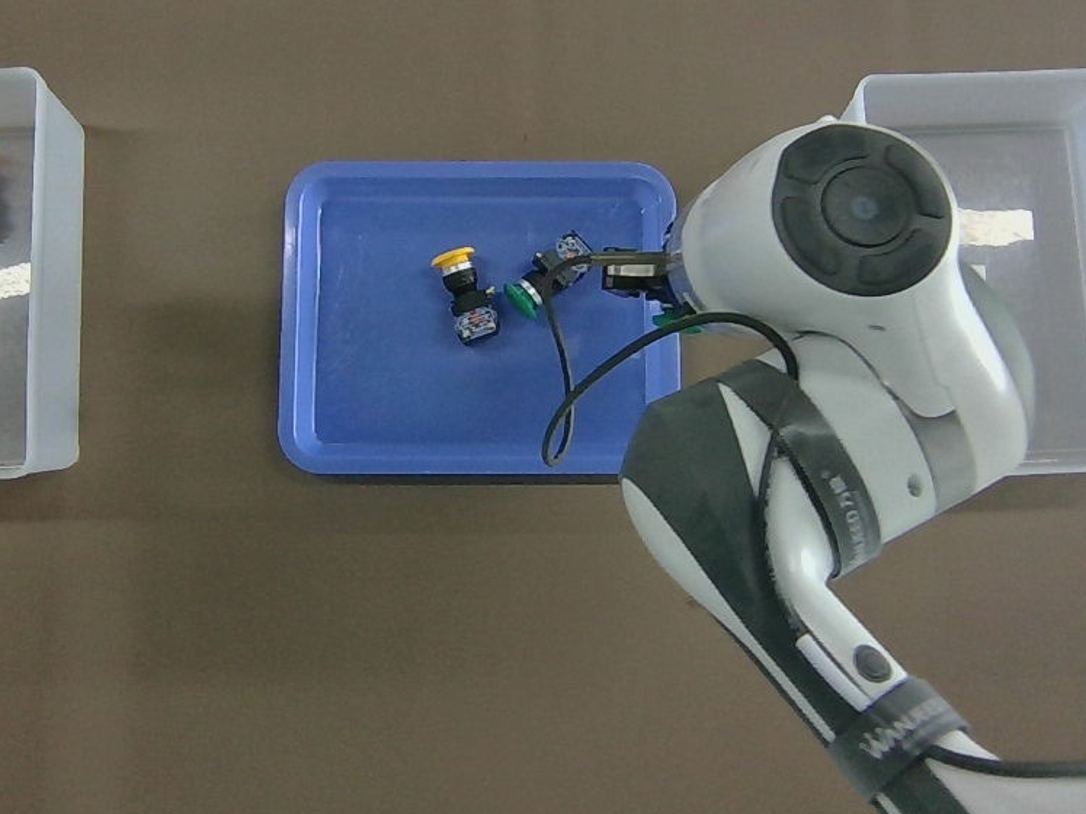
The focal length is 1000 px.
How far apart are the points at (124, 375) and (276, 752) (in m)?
0.343
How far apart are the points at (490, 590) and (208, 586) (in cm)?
24.0
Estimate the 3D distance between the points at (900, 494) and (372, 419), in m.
0.533
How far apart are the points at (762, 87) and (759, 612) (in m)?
0.633
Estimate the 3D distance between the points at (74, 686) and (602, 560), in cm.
45.0
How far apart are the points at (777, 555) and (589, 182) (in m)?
0.535
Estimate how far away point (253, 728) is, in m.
0.825
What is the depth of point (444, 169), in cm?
86.6
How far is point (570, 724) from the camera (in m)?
0.834
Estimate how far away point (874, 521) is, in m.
0.417
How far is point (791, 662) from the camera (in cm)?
38.1
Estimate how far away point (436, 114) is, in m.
0.902
